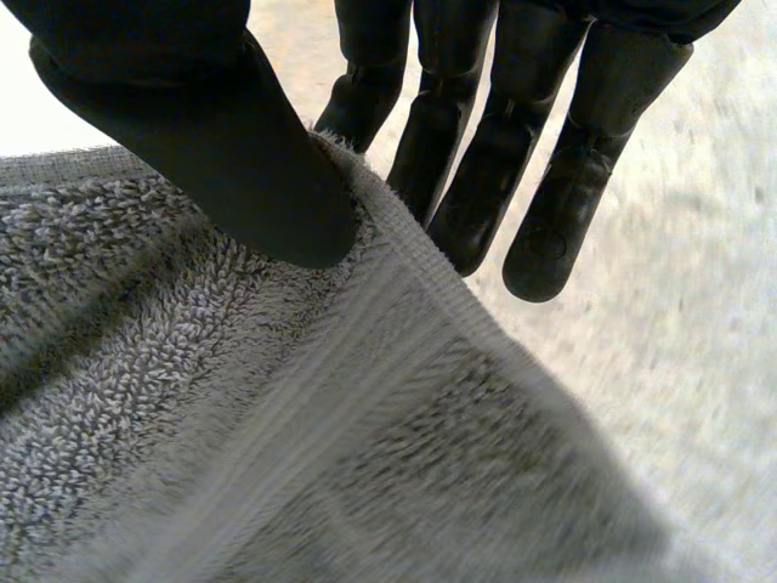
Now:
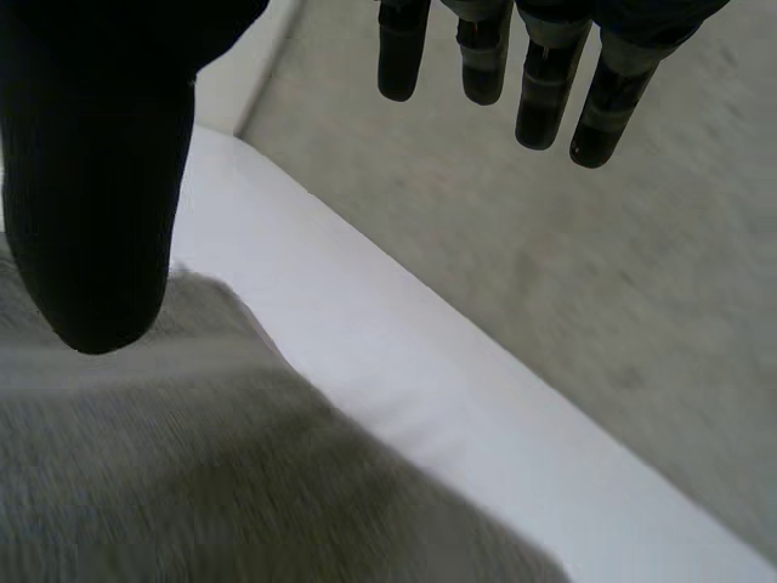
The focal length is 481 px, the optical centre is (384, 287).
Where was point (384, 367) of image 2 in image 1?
out of view
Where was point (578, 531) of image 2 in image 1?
out of view
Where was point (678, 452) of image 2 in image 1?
out of view
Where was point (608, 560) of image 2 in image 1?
out of view
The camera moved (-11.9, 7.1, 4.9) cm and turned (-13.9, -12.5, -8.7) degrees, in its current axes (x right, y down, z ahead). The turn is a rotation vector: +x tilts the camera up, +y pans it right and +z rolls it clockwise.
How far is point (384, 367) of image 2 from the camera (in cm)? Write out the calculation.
Same point in image 1: out of view, so can't triangulate
Depth ≈ 41.8 cm
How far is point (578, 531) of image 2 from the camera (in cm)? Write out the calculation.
Same point in image 1: out of view, so can't triangulate
Depth ≈ 35.8 cm
